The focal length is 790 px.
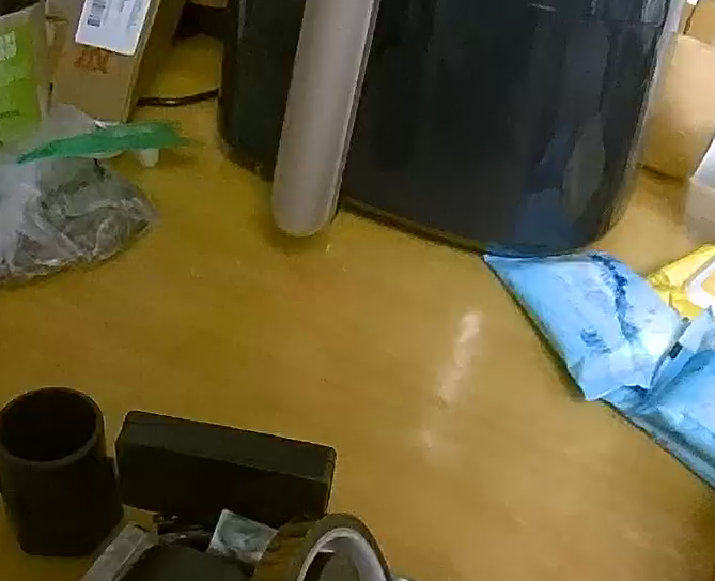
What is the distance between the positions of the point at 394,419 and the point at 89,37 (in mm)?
320

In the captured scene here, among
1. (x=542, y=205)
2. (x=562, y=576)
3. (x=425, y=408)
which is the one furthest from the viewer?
(x=542, y=205)

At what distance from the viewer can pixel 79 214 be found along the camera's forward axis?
0.416 metres

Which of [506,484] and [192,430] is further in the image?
[506,484]

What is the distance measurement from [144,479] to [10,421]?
0.174 ft

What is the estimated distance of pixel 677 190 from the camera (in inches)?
23.25

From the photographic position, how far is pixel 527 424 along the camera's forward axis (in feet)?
1.153

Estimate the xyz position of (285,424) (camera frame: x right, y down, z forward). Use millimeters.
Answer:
(-30, 55, 329)

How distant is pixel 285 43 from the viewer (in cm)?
43.3

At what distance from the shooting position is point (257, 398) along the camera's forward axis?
1.111 ft

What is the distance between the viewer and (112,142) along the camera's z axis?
0.448 m

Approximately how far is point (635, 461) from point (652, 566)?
0.058 meters

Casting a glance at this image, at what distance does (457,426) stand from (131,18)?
32.4 centimetres

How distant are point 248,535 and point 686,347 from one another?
0.238 m

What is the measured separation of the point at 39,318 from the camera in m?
0.365

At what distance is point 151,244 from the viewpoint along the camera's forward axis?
0.426m

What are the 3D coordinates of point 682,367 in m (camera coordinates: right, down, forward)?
(0.154, 0.030, 0.358)

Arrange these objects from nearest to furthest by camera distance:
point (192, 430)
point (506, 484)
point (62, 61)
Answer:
point (192, 430) → point (506, 484) → point (62, 61)

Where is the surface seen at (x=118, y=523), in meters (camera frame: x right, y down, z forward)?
(-0.087, 0.083, 0.271)

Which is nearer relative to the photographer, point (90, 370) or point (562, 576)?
point (562, 576)

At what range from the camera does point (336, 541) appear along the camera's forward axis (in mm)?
198

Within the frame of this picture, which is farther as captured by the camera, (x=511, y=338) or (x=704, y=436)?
(x=511, y=338)

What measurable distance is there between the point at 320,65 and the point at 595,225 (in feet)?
0.625
